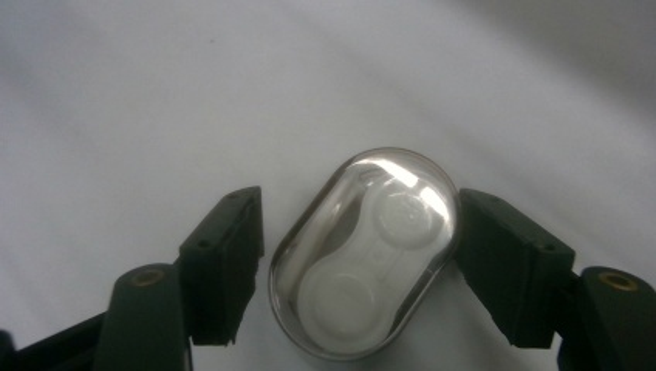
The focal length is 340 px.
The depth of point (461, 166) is 11.5 centimetres.
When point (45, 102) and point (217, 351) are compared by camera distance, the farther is point (45, 102).
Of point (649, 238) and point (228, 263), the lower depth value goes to point (228, 263).
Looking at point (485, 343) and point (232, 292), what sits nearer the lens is point (232, 292).
